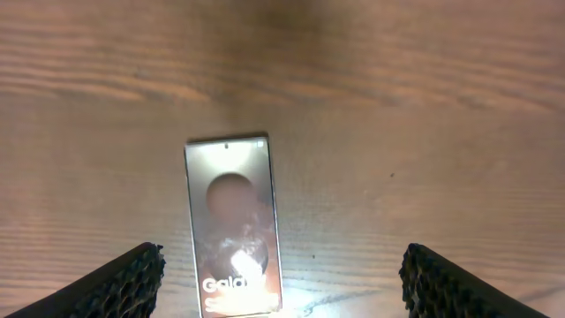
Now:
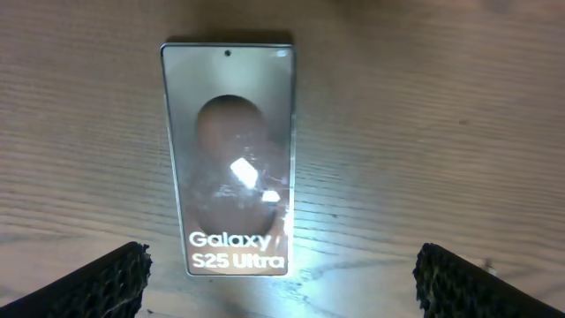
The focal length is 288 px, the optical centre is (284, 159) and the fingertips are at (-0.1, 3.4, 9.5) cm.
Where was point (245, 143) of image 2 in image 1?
[241, 204]
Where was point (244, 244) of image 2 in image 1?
[245, 285]
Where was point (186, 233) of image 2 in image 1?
[200, 281]
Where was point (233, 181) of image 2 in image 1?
[234, 234]
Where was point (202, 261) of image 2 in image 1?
[213, 305]
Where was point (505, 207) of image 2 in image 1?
[441, 235]
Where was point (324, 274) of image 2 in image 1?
[313, 310]
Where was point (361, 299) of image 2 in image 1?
out of view
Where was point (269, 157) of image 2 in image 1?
[259, 213]
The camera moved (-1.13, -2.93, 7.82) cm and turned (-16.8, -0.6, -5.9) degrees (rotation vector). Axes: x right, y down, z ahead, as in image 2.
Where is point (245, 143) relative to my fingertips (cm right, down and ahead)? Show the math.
In image 1: (241, 204)
Lens distortion: small
With the camera's turn undone = (241, 204) rotated by (16.8, 0.6, 5.9) degrees = (244, 115)
Parallax in y = 115 − 143 = -28 px
Pixels from centre = 115 − 159 = -44 px
Depth = (focal length × move down − pixels from centre × move ahead) ÷ parallax = (288 × (-2.93) − (-44) × 7.82) ÷ (-28) = (-843.84 − (-344.08)) ÷ (-28) = -499.76 ÷ (-28) = 17.8 cm
Right of the camera = (x − centre x) × depth ÷ focal length = (245 − 284) × 17.8 ÷ 288 = -2.4 cm
Down from the camera = (y − centre y) × depth ÷ focal length = (143 − 159) × 17.8 ÷ 288 = -1.0 cm
From the fingertips = (right, down, depth) − fingertips = (-2.4, -1.0, 17.8) − (-0.1, 3.4, 9.5) = (-2.3, -4.4, 8.3) cm
Would the fingertips close on that exact spot? no
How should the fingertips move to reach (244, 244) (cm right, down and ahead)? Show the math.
In image 1: (245, 285)
Lens distortion: small
With the camera's turn undone = (245, 285) rotated by (16.8, 0.6, 5.9) degrees = (243, 189)
Parallax in y = 189 − 244 = -55 px
Pixels from centre = 189 − 159 = 30 px
Depth = (focal length × move down − pixels from centre × move ahead) ÷ parallax = (288 × (-2.93) − 30 × 7.82) ÷ (-55) = (-843.84 − 234.6) ÷ (-55) = -1078.44 ÷ (-55) = 19.6 cm
Right of the camera = (x − centre x) × depth ÷ focal length = (244 − 284) × 19.6 ÷ 288 = -2.7 cm
Down from the camera = (y − centre y) × depth ÷ focal length = (244 − 159) × 19.6 ÷ 288 = 5.8 cm
From the fingertips = (right, down, depth) − fingertips = (-2.7, 5.8, 19.6) − (-0.1, 3.4, 9.5) = (-2.6, 2.4, 10.1) cm
Would the fingertips close on that exact spot? no
